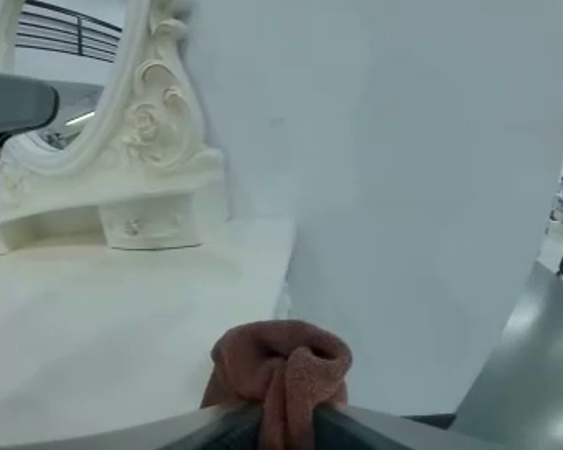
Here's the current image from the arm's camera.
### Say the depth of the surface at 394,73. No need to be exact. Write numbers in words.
Thirty-six centimetres

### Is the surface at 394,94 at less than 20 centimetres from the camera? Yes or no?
No

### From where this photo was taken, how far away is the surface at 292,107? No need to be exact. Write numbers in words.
Forty centimetres

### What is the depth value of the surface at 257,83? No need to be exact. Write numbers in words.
Thirty-nine centimetres

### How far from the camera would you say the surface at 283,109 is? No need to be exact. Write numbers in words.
Forty centimetres

